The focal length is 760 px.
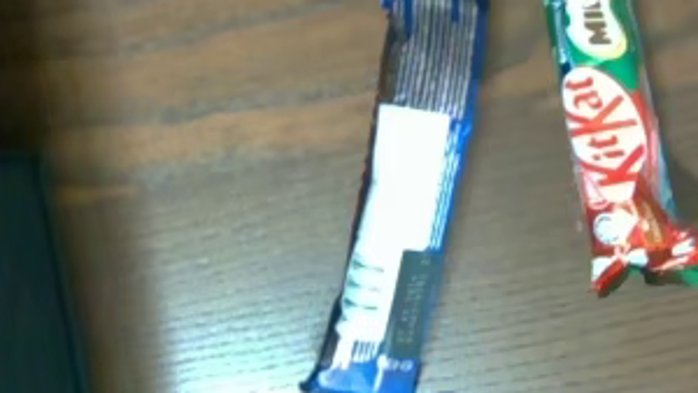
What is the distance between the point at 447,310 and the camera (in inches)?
9.99

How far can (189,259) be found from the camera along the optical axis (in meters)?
0.267

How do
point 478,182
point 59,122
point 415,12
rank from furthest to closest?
point 59,122
point 478,182
point 415,12

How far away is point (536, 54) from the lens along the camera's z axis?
240 millimetres

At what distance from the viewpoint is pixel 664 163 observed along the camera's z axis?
0.752 feet

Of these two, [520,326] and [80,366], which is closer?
[520,326]

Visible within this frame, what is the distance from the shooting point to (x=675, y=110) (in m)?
0.235

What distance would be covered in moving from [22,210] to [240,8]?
3.89 inches

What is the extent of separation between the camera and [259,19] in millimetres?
254

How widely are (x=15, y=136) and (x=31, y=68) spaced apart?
2.4cm

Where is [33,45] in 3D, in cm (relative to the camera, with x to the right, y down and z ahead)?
(-10.8, -5.2, 26.8)

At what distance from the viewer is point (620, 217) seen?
8.52 inches

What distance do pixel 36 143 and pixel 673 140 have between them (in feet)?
0.711

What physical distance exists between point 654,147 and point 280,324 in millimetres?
136

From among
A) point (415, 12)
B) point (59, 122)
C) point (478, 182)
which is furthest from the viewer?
point (59, 122)

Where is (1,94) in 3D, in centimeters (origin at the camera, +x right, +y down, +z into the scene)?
(-12.0, -3.6, 27.2)

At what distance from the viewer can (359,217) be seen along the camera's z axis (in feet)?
0.773

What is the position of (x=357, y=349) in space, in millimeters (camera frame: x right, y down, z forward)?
(3, 47, 235)

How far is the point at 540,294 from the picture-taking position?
0.814ft

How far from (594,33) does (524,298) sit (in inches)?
3.56

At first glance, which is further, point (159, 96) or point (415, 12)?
point (159, 96)

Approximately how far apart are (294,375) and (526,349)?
80 mm
